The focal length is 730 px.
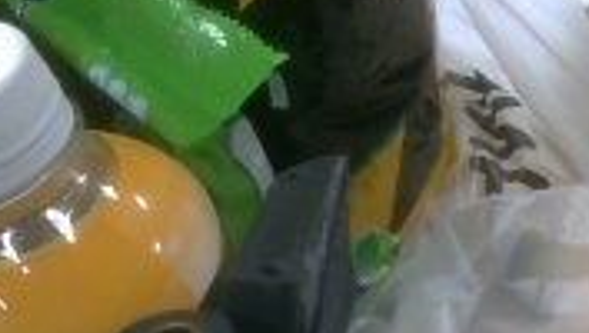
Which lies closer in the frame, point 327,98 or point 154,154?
point 154,154

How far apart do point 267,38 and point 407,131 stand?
0.050 meters

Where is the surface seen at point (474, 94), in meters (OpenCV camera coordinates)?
(0.059, -0.024, 0.232)

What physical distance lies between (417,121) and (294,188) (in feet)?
0.387

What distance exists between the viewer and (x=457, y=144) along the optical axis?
0.228 metres

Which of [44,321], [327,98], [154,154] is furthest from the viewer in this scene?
[327,98]

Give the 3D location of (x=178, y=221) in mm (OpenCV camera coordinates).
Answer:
(-21, 10, 143)

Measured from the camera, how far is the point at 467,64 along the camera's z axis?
0.764 feet

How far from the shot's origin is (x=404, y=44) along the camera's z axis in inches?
7.46

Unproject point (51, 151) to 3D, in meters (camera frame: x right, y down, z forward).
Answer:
(-0.039, -0.003, 0.128)

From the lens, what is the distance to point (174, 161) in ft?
0.515

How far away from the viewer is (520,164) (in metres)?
0.229

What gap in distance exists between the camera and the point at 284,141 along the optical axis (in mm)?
200

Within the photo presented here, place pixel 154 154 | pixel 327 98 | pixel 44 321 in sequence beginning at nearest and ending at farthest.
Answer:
pixel 44 321
pixel 154 154
pixel 327 98

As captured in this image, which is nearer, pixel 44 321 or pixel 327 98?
pixel 44 321

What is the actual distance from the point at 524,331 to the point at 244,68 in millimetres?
130

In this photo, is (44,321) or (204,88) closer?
(44,321)

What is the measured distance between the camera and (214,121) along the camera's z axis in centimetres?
16.0

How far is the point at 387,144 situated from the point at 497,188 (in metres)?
0.048

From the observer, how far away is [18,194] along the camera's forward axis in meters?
0.126

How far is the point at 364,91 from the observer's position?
7.54 inches
